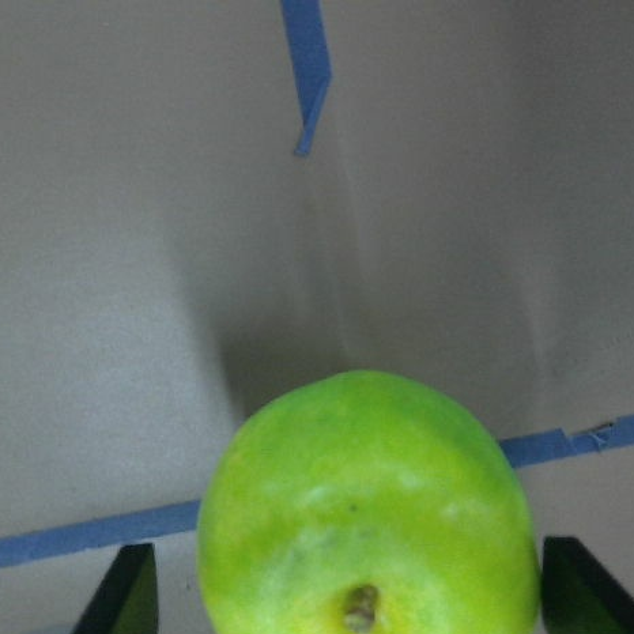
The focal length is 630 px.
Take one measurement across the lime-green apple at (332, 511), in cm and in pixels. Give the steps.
Real size ~ 7.2 cm
Edge pixels: (200, 511), (528, 511)
Size in pixels = 528 - 200 = 328 px
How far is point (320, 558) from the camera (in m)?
0.122
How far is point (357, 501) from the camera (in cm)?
12.2
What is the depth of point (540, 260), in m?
0.178
